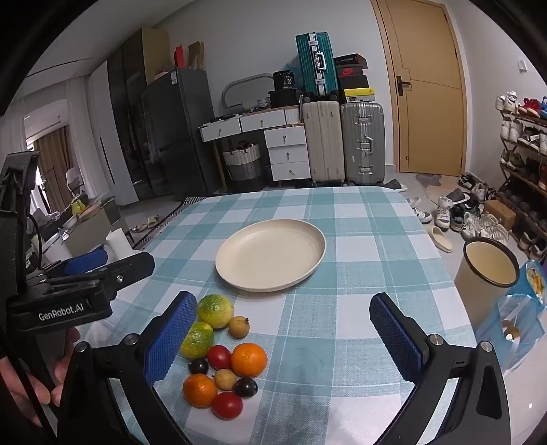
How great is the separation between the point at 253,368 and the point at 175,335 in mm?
158

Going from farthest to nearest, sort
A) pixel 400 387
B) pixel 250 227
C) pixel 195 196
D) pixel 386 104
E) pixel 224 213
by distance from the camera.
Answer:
pixel 195 196 → pixel 386 104 → pixel 224 213 → pixel 250 227 → pixel 400 387

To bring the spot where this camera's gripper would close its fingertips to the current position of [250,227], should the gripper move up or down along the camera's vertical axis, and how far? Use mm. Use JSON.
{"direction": "up", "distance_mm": 58}

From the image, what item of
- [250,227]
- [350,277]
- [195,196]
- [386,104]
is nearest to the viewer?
[350,277]

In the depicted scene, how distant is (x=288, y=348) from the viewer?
0.238m

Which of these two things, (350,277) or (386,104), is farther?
(386,104)

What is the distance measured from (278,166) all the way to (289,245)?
1.835m

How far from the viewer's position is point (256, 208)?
1.965 ft

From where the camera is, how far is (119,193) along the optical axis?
2.674 meters

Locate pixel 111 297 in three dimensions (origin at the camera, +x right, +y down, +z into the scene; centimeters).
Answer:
(-13.1, 4.6, 11.4)

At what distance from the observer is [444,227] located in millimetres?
1081

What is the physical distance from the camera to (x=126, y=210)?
2.841 meters

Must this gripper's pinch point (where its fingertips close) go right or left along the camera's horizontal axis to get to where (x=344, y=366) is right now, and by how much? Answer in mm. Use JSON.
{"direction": "right", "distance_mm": 70}

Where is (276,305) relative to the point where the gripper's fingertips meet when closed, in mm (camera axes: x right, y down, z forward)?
(-11, 65, 172)

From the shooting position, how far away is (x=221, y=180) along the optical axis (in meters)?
2.505

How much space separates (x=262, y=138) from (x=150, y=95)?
1.676 metres

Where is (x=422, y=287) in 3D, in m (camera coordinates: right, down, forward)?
(0.217, 0.080, 0.270)

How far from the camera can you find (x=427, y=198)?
1665mm

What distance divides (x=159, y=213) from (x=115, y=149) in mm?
1474

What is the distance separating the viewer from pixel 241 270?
374mm

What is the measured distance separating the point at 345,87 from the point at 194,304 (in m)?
2.165

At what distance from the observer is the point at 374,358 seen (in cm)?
20.2

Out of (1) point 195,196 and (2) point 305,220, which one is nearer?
(2) point 305,220

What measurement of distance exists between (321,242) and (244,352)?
236 mm

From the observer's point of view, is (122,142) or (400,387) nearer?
(400,387)

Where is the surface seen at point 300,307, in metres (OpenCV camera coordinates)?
(0.024, 0.102, 0.291)

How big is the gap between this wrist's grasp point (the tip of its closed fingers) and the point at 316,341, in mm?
152
